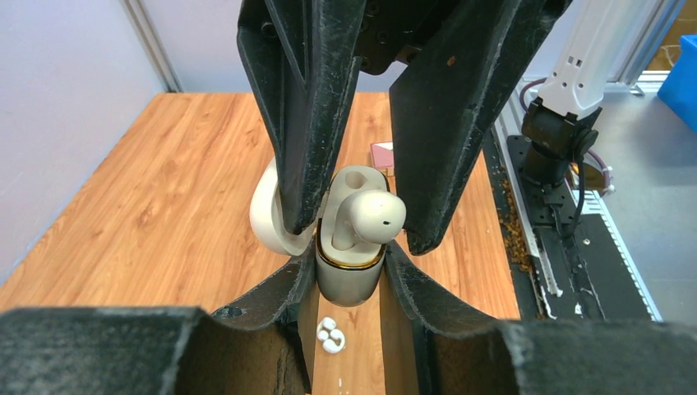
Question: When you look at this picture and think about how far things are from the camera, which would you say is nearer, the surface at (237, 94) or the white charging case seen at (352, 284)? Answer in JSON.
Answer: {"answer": "white charging case seen at (352, 284)"}

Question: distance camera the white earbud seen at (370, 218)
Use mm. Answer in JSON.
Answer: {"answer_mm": 92}

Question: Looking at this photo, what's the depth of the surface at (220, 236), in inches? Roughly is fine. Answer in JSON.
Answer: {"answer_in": 21}

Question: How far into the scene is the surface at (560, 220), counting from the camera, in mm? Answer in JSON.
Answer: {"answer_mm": 510}

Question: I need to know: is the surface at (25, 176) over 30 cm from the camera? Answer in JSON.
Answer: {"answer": true}

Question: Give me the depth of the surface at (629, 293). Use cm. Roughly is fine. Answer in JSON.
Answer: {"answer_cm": 44}

